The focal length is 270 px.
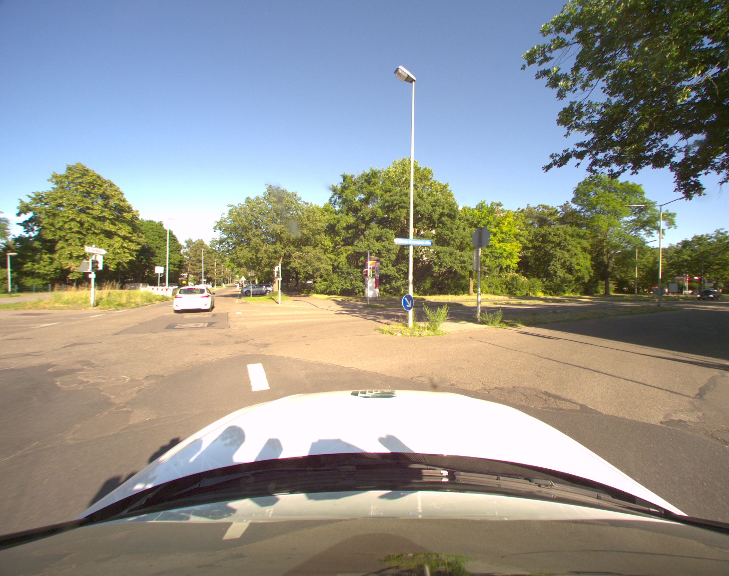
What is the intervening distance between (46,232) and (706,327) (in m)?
62.4

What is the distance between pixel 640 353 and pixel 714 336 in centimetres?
645

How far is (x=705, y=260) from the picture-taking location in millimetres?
55843

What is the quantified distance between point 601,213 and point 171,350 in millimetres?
64293

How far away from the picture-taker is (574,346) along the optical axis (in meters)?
7.54

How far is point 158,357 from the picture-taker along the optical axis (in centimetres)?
552

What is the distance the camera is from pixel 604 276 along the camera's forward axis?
50956mm

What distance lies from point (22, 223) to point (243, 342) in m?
52.9

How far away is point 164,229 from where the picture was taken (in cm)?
5813

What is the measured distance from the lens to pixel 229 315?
13372 millimetres

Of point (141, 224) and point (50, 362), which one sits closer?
point (50, 362)

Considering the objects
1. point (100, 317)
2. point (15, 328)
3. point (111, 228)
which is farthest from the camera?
point (111, 228)

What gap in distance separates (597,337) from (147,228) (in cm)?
7154

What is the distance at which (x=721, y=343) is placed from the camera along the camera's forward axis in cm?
872

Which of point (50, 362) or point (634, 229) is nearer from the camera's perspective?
point (50, 362)

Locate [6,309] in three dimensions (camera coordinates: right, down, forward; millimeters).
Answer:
(-18554, 1158, 13924)

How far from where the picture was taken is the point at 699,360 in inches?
254

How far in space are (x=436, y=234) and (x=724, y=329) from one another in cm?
2617

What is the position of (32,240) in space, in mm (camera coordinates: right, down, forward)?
(-39555, -5353, 32007)

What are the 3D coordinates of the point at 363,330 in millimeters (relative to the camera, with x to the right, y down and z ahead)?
(-208, 1492, 9333)

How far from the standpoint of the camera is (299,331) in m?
8.98

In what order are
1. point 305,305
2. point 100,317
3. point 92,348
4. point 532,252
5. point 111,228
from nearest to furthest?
point 92,348 → point 100,317 → point 305,305 → point 111,228 → point 532,252

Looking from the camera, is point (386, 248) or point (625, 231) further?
point (625, 231)
